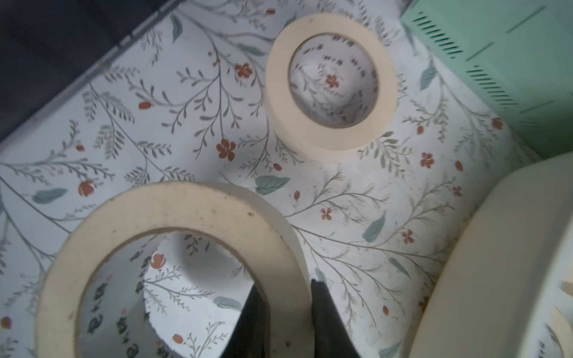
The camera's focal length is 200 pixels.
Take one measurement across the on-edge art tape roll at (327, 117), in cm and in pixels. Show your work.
Physical span ≈ 11.5 cm
Opposite edges: (266, 86), (396, 86)
Apparent span = 396 - 266 = 130 px
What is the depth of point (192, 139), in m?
0.181
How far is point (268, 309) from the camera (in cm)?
7.4
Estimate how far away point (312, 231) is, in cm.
18.7
